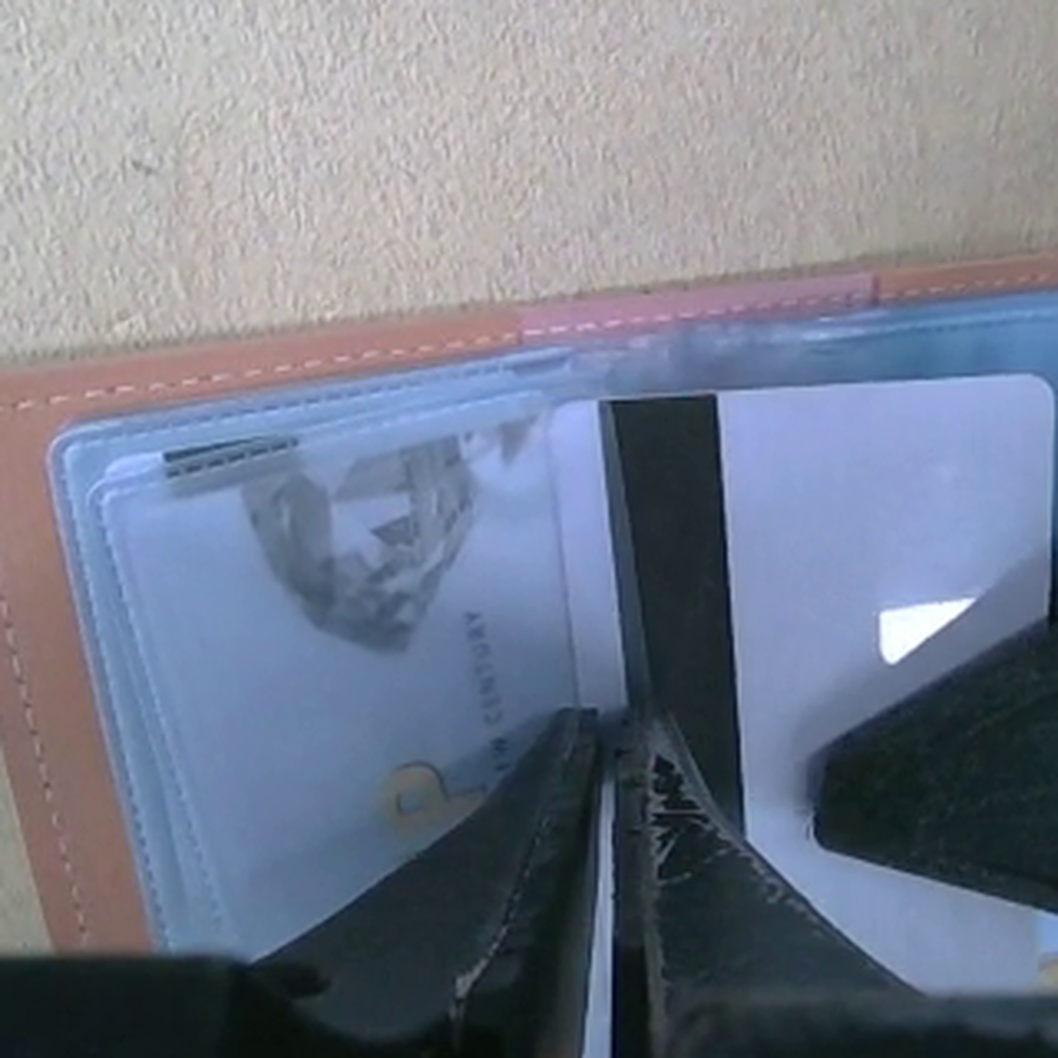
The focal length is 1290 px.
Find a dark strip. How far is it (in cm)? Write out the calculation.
Position in the image: (672, 596)
Endpoints: (622, 618), (728, 611)
Span in pixels = sqrt((728 - 622)^2 + (618 - 611)^2) = 106 px
Actual span ≈ 1.2 cm
Depth = focal length * actual span / span in pixels = 1290 * 1.2 / 106 = 14.6 cm
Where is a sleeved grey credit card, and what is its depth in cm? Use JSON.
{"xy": [342, 590], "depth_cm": 13.7}
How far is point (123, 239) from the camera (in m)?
0.126
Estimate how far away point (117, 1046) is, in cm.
3.2
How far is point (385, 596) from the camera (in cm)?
13.9
